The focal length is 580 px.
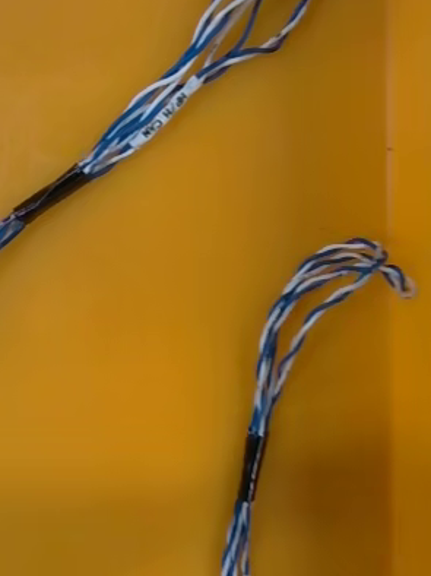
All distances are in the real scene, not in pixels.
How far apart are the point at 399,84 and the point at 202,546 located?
130mm

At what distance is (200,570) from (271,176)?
11.0cm

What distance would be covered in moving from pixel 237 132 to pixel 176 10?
30mm

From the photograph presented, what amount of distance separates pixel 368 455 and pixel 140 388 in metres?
0.065

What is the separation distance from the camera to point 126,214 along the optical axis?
0.140 m

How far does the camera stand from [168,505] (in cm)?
15.5

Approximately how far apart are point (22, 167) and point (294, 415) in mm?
92

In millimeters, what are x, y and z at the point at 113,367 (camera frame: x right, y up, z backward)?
(-26, -20, -147)

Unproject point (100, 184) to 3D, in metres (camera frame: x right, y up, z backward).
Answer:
(-0.027, 0.024, -0.139)

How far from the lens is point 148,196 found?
140mm

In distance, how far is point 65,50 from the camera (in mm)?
134

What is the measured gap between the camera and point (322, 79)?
0.449 feet

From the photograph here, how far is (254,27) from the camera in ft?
0.437

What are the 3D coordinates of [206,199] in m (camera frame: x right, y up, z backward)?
(-0.002, 0.021, -0.141)

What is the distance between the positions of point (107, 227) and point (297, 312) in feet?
0.168

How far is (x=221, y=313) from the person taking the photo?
14.6 centimetres

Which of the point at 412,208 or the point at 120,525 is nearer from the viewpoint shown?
the point at 412,208

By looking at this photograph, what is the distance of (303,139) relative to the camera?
13.9 centimetres

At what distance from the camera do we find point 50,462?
0.496 ft
